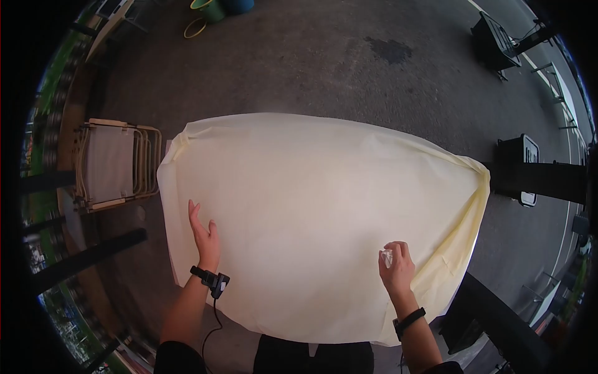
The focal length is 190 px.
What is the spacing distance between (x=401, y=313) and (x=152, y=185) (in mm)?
1666

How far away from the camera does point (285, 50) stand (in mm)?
987

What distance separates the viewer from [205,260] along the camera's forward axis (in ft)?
1.215

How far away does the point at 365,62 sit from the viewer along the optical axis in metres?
0.987

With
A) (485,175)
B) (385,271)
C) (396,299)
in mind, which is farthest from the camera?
(485,175)

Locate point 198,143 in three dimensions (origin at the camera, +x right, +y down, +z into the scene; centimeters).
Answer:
(-33.7, -14.3, 49.0)

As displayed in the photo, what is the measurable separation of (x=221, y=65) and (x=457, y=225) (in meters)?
1.609

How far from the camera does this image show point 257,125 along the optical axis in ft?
1.475

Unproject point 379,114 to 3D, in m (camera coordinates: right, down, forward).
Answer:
(0.404, -0.453, 1.020)

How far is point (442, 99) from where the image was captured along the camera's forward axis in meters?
0.977

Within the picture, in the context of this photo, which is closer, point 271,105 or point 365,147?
point 365,147

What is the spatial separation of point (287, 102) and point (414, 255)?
1009mm

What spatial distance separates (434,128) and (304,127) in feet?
3.391

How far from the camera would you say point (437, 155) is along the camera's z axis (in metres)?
0.464

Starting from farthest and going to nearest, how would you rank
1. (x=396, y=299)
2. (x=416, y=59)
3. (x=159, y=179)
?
(x=416, y=59), (x=159, y=179), (x=396, y=299)

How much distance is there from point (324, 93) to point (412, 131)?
57.9 cm

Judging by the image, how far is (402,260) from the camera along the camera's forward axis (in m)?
0.379

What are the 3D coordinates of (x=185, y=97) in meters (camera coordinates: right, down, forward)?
(-0.924, -0.695, 1.064)

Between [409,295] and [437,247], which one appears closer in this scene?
[409,295]

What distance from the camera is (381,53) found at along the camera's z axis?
972 mm

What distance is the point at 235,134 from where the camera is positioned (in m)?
0.460

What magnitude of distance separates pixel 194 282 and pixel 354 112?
1082 millimetres

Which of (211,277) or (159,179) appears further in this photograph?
(159,179)
